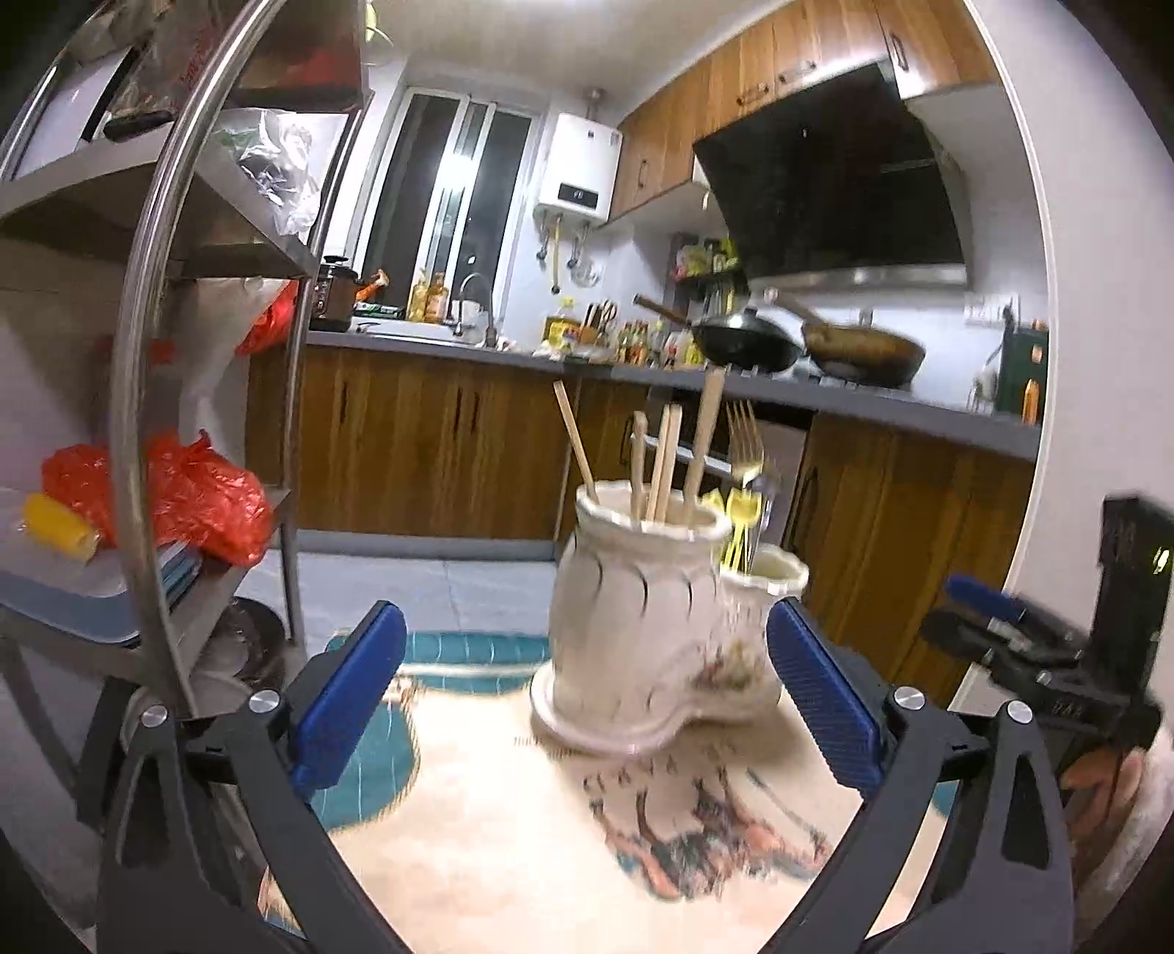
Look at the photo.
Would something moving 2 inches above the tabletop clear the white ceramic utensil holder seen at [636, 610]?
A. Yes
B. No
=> B
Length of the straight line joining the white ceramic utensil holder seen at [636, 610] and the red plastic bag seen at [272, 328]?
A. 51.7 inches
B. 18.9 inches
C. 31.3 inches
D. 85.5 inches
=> A
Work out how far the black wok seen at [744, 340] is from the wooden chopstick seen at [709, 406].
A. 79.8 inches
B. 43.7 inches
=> B
